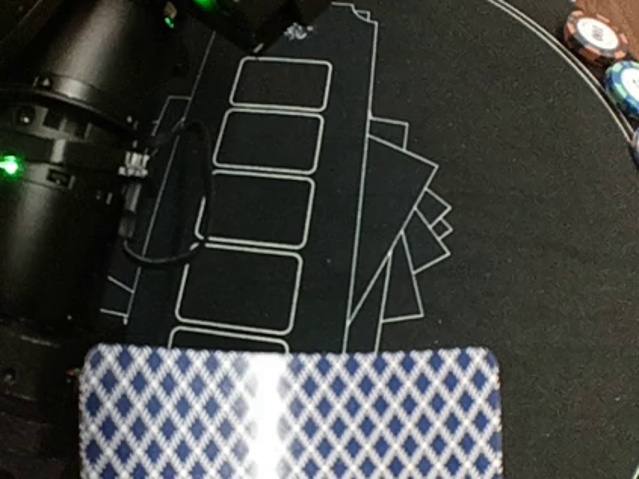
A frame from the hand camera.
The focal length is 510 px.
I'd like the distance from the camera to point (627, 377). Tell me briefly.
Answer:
From the lens, point (627, 377) is about 17.7 centimetres away.
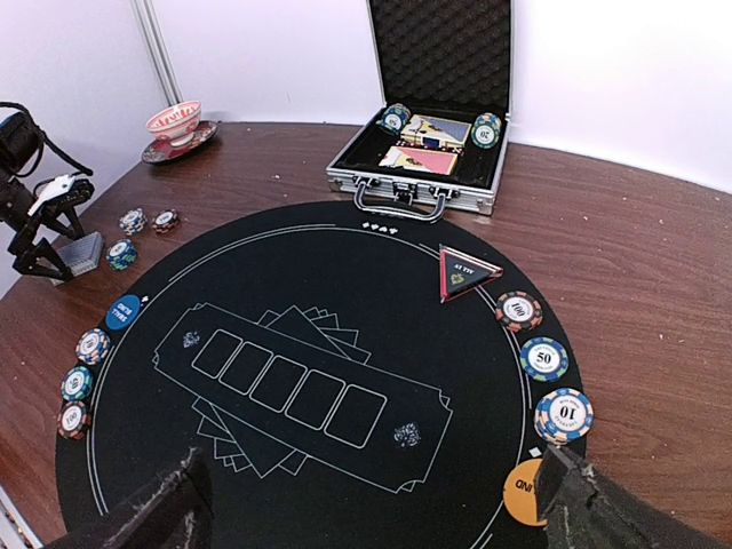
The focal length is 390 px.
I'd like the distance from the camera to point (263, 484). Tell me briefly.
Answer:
From the lens, point (263, 484) is about 24.3 centimetres away.
